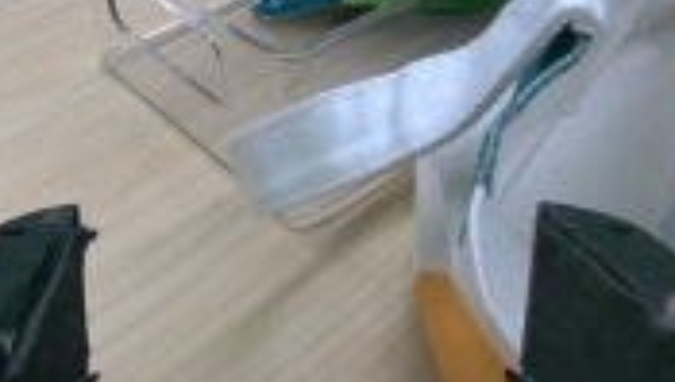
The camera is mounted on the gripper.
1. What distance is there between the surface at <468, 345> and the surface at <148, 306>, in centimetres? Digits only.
11.9
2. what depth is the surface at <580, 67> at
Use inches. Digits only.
6.7
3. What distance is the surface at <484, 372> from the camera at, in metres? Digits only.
0.215
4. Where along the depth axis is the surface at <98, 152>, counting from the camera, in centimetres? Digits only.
34.6
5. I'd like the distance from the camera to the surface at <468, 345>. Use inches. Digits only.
8.7
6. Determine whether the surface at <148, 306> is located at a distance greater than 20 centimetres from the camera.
Yes.
